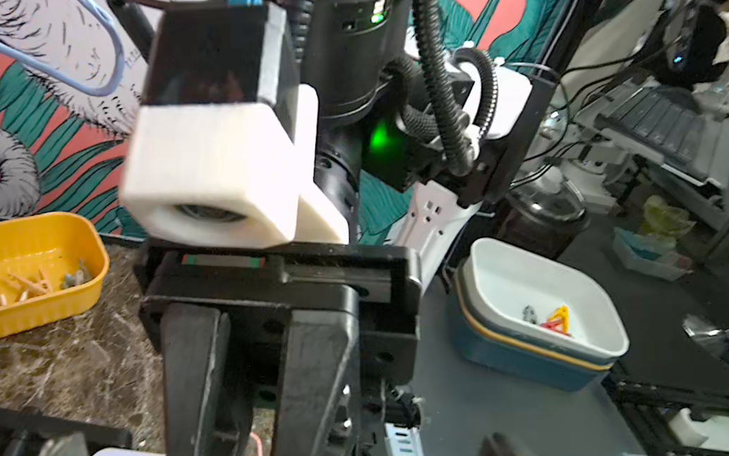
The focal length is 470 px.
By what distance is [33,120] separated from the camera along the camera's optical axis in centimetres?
69.0

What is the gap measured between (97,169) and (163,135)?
796 millimetres

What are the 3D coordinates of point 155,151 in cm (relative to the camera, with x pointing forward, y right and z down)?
(8.8, -4.2, -1.4)

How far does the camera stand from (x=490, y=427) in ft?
2.493

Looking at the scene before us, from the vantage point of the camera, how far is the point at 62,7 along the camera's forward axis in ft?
1.989

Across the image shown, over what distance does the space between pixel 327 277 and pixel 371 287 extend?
0.60 inches

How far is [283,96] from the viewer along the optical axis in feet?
0.308

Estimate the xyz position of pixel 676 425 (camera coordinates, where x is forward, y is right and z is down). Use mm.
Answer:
(899, 484, 290)

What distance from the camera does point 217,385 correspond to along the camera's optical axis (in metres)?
0.147

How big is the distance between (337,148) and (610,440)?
0.798 m

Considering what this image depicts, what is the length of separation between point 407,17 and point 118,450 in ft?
1.530

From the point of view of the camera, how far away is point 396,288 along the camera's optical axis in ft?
0.559

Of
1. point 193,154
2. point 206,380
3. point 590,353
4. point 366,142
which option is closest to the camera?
point 193,154

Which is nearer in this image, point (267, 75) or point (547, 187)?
point (267, 75)

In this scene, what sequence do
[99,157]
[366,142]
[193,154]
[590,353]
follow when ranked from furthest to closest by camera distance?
[590,353], [99,157], [366,142], [193,154]

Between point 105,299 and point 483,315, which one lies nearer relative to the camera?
point 105,299

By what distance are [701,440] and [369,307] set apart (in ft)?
3.011

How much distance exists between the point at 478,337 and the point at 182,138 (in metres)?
0.774

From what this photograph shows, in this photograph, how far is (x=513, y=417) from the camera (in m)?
0.791

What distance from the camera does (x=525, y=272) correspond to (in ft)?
3.029

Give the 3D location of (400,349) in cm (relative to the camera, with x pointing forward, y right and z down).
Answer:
(17.9, 1.1, 4.0)

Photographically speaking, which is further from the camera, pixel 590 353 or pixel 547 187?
pixel 547 187

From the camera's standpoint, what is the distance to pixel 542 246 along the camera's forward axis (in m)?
0.983
